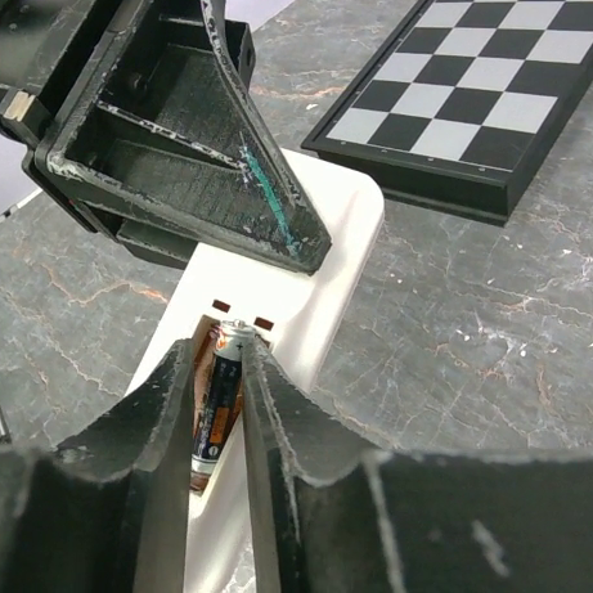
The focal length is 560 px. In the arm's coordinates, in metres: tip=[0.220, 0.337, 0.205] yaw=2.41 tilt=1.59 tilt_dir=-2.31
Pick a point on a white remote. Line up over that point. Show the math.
White remote: at (332, 265)
Spot straight below the gripper: (223, 354)
Error right in the image ≈ 0.033 m
Error up in the image ≈ 0.024 m
Image right, in the arm's axes = (cos(yaw), sin(yaw)) = (cos(2.41), sin(2.41)) = (-0.744, 0.668)
Image up, in the arm's axes = (-sin(yaw), cos(yaw)) = (-0.668, -0.744)
Move = error right × image right + error up × image up = 0.033 × (-0.744, 0.668) + 0.024 × (-0.668, -0.744) = (-0.041, 0.004) m
Target = tip + move = (0.220, 0.337) + (-0.041, 0.004) = (0.179, 0.341) m
Length of the move = √((-0.041)² + 0.004²) = 0.041 m
Already lined up (within 0.02 m)? 0.041 ≥ 0.02, so no
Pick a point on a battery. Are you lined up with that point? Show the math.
Battery: at (216, 407)
Spot straight below the gripper: (223, 354)
Error right in the image ≈ -0.004 m
Error up in the image ≈ -0.012 m
Image right, in the arm's axes = (cos(yaw), sin(yaw)) = (cos(2.41), sin(2.41)) = (-0.744, 0.668)
Image up, in the arm's axes = (-sin(yaw), cos(yaw)) = (-0.668, -0.744)
Move = error right × image right + error up × image up = -0.004 × (-0.744, 0.668) + (-0.012) × (-0.668, -0.744) = (0.011, 0.006) m
Target = tip + move = (0.220, 0.337) + (0.011, 0.006) = (0.231, 0.343) m
Length of the move = √(0.011² + 0.006²) = 0.013 m
Lined up (within 0.02 m)? 0.013 < 0.02, so yes
